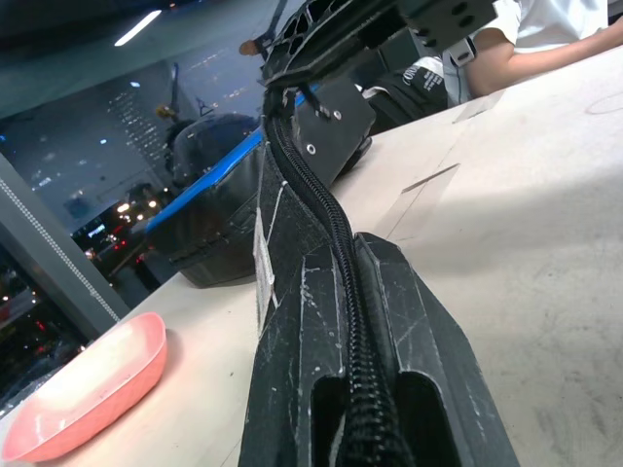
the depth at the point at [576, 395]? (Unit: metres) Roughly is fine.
0.15 metres
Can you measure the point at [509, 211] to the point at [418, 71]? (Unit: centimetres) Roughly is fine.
77 centimetres
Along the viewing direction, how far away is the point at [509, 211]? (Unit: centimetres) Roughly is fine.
28 centimetres
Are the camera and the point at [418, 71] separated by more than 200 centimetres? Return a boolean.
False
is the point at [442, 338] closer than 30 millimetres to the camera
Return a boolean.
False
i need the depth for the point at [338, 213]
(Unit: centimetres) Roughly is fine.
10 centimetres
